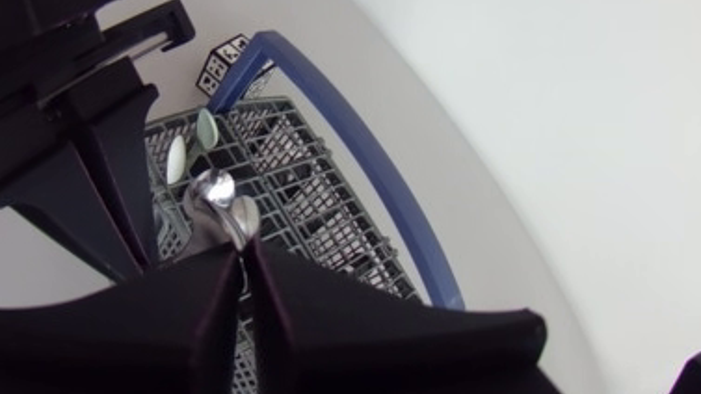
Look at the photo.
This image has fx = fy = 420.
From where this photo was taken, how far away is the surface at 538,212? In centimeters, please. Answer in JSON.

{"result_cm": 73.1}

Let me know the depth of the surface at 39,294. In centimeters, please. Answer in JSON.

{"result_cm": 26.4}

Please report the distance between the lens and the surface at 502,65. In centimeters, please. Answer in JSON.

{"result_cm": 68.7}

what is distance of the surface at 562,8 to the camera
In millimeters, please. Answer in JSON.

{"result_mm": 582}

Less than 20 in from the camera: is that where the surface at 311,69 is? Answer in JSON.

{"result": true}

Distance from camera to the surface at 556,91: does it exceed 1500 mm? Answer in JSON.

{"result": false}

